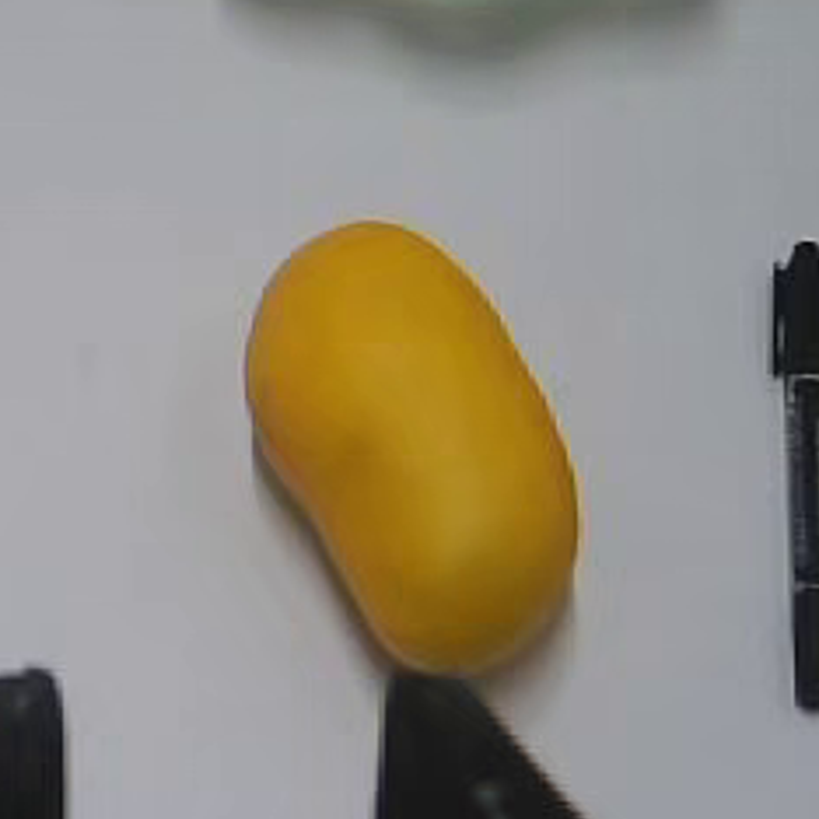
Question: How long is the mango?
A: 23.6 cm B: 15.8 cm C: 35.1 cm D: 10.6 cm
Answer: D

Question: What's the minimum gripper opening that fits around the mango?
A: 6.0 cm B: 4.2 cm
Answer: A

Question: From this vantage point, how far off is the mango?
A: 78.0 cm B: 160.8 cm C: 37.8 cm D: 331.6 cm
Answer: C

